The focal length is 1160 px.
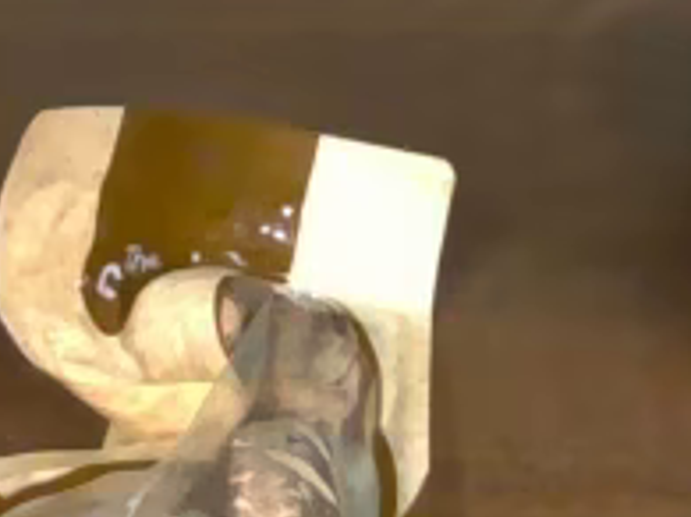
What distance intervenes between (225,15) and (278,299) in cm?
23.6

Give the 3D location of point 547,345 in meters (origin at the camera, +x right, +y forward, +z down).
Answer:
(0.056, 0.342, 0.025)

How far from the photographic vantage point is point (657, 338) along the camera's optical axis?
1.133 ft

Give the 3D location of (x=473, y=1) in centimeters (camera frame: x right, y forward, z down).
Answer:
(5.3, 50.4, -11.1)

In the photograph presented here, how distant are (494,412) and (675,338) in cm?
6.1

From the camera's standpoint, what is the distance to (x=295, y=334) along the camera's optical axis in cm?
29.5

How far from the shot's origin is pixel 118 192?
0.309 meters

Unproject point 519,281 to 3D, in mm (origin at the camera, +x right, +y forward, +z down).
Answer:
(52, 364, 7)

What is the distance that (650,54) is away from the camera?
46.7cm

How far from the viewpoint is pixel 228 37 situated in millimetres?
483

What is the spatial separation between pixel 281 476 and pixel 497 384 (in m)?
0.100

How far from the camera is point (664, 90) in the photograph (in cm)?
44.8

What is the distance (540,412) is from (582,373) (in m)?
0.020

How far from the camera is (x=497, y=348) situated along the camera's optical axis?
0.342m

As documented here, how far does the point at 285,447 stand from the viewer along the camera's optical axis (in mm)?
256

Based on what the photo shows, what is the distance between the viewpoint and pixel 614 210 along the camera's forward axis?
39.1 centimetres

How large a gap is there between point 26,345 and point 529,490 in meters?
0.134
